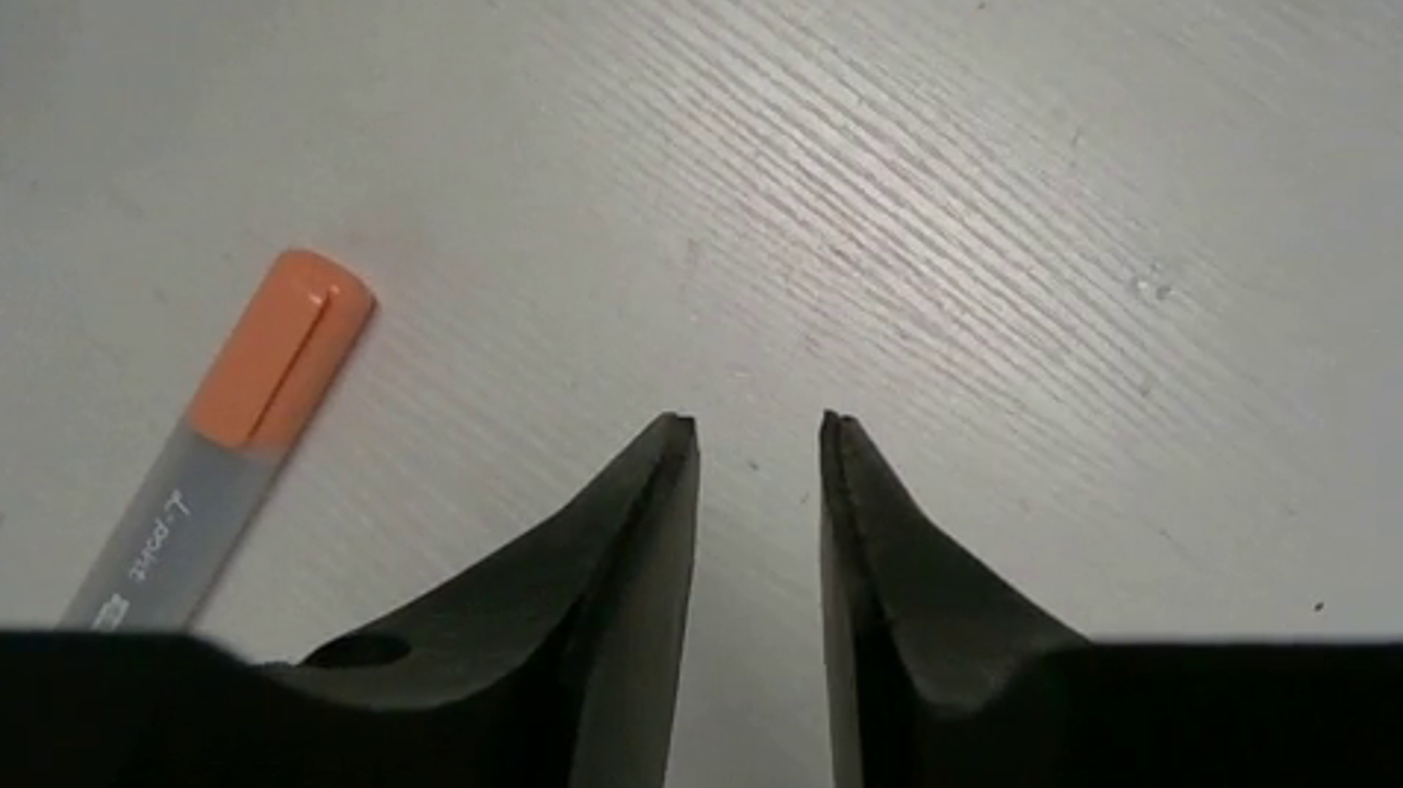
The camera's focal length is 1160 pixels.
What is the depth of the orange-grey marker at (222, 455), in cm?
25.2
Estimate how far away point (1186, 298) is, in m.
0.26
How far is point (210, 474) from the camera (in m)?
0.25
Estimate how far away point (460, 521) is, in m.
0.26
